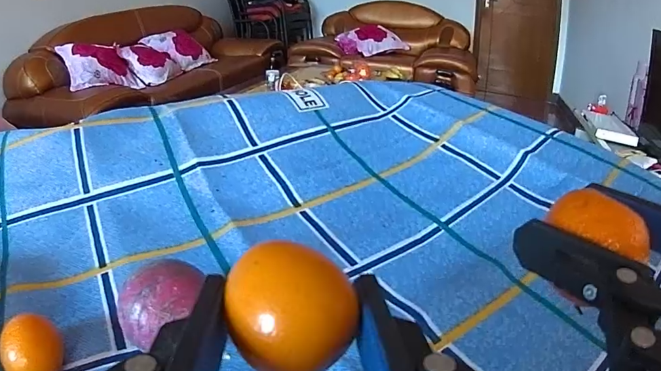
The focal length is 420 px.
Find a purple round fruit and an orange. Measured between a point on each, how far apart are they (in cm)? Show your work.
Purple round fruit: pixel (160, 294), depth ≈ 18.1 cm
Orange: pixel (288, 304), depth ≈ 9.4 cm
Difference in the image plane ≈ 6.4 cm
Depth difference = 18.1 - 9.4 = 8.7 cm
Straight-line distance = sqrt(difference in the image plane^2 + depth difference^2) = sqrt(6.4^2 + 8.7^2) = 10.8 cm
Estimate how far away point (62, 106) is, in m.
1.899
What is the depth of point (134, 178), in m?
0.325
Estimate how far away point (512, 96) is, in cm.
367.7
